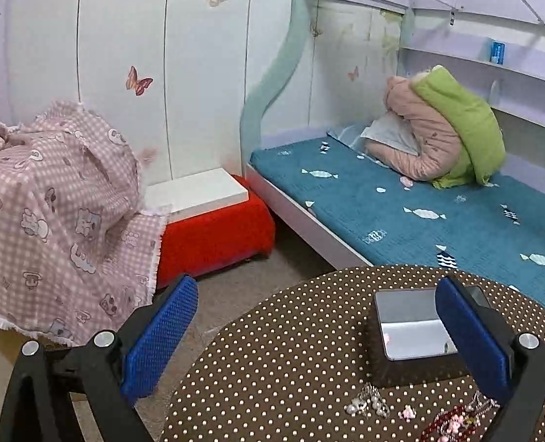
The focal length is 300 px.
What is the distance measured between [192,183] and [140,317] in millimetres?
1340

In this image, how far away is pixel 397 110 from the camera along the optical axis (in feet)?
4.382

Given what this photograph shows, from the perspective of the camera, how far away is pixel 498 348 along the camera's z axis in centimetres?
6.0

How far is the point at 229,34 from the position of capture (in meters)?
1.183

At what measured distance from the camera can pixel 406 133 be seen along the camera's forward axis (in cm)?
131.6

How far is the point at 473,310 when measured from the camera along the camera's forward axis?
78 mm

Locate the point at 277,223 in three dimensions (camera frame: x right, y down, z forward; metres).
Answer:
(0.026, 0.012, 1.619)

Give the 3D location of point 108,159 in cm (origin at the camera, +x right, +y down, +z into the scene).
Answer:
(-57.3, -19.5, 91.2)

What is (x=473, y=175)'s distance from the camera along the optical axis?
1.224 metres

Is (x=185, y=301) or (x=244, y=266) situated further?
(x=244, y=266)

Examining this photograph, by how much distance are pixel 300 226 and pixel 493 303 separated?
0.898 metres

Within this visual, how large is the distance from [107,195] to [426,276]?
908 mm

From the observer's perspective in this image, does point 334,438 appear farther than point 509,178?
No

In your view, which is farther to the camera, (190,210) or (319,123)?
(319,123)

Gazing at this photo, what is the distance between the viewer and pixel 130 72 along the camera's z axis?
1067mm

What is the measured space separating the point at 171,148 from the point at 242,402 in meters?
1.269

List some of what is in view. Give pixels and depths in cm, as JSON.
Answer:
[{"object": "grey tin", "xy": [410, 330], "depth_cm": 33.4}]

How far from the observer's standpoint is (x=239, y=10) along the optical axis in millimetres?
1131
